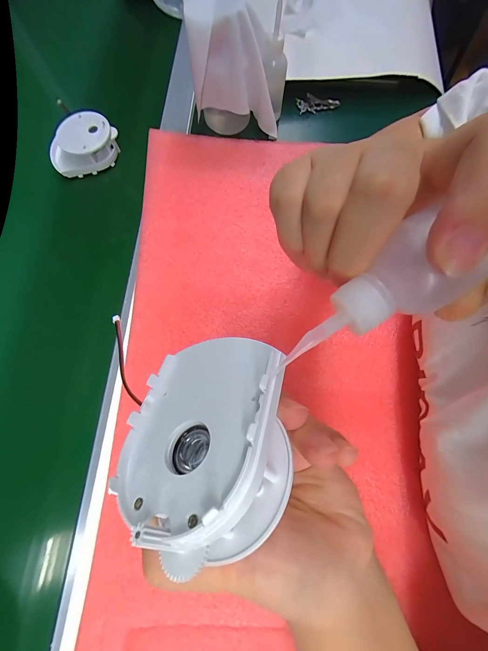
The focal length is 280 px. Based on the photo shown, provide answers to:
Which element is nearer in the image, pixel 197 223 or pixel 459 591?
pixel 459 591

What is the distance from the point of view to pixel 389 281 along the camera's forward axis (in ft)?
0.324

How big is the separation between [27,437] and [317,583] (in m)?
0.939

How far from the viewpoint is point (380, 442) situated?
25.6 centimetres

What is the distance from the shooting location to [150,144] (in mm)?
333

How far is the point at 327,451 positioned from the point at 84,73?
0.953 metres

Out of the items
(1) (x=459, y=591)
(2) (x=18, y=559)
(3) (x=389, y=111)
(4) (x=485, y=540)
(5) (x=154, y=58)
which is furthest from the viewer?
(2) (x=18, y=559)

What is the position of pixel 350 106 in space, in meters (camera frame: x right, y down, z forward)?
(0.143, -0.293, 0.372)

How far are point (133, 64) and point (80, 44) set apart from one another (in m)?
0.124

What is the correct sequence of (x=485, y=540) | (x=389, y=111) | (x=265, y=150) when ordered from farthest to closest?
(x=389, y=111) > (x=265, y=150) > (x=485, y=540)

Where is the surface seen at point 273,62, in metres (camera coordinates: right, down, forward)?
(0.032, -0.288, 0.305)

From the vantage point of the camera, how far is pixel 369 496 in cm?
24.4

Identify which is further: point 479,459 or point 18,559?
point 18,559

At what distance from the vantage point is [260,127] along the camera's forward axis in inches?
13.69

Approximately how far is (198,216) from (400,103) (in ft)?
1.037

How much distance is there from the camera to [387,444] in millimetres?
255

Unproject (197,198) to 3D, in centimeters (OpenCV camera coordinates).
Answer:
(-5.4, -14.7, 32.3)

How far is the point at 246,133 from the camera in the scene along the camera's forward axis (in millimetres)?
345

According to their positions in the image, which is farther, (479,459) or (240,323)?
(240,323)

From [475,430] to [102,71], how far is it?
3.096 feet

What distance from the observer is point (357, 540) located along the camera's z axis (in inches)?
5.12

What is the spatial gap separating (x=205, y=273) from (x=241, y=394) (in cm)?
21.2

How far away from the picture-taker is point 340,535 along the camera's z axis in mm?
128
